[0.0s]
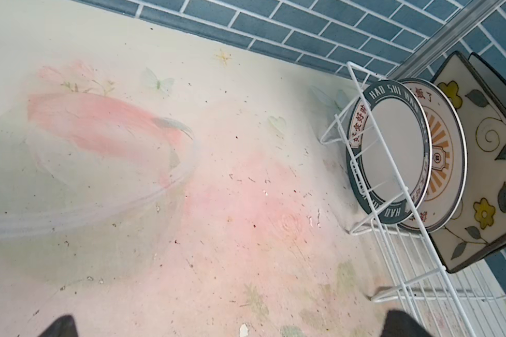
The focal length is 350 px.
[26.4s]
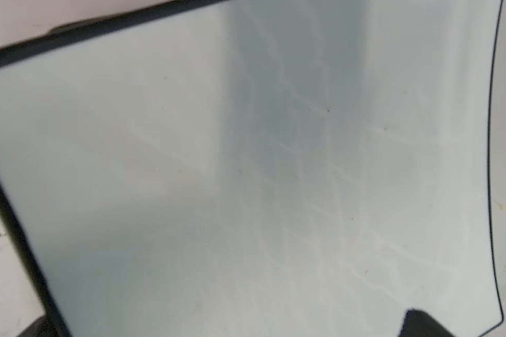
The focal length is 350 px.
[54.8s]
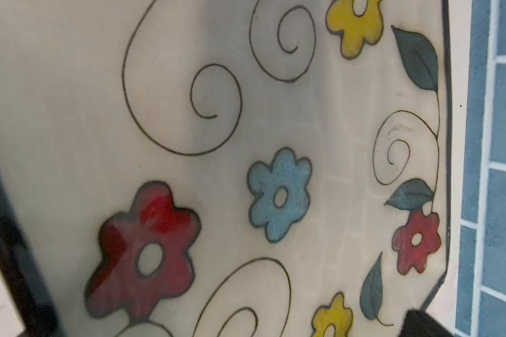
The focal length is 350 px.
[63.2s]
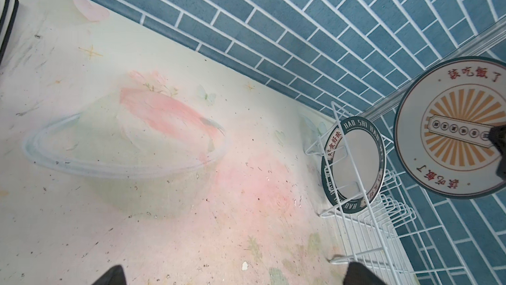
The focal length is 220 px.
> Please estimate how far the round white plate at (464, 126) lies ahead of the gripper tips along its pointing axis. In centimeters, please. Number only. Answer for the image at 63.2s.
24.1
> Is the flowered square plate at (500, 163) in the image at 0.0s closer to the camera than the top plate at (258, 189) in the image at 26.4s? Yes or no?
no
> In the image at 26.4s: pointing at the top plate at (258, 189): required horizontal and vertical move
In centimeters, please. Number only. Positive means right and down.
[+1.2, -0.7]
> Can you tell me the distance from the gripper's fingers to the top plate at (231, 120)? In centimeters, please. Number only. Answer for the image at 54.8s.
5.9
